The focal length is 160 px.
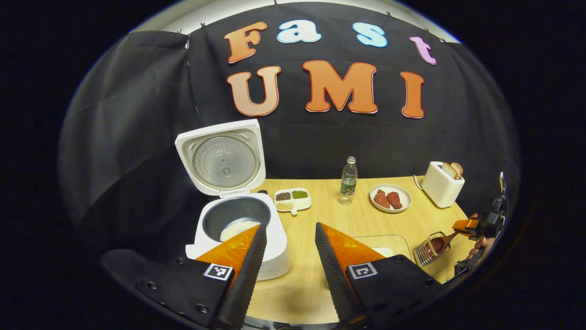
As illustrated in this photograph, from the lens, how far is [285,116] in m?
0.78

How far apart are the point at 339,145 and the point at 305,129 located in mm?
204

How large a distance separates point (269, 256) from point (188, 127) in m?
0.95

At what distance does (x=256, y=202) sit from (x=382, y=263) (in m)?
0.44

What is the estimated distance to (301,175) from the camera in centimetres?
93.1

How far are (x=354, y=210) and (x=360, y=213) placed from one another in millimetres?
30

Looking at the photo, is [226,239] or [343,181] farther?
[343,181]

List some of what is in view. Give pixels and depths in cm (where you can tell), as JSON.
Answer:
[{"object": "rice cooker", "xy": [235, 220], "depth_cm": 48.2}, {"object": "chopstick holder", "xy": [425, 251]}]

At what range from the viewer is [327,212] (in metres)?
0.58

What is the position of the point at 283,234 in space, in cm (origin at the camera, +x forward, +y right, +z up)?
(32.3, -2.1, -18.3)

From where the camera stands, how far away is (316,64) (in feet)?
1.92

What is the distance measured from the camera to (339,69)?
0.57 metres

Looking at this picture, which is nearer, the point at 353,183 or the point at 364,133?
the point at 353,183

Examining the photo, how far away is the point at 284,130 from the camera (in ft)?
2.69

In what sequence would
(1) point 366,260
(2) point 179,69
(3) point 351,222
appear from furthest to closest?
(2) point 179,69, (3) point 351,222, (1) point 366,260

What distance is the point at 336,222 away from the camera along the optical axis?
0.52 metres

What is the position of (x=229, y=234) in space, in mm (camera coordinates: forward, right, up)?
(435, -210, -262)

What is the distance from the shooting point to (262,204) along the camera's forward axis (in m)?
0.44
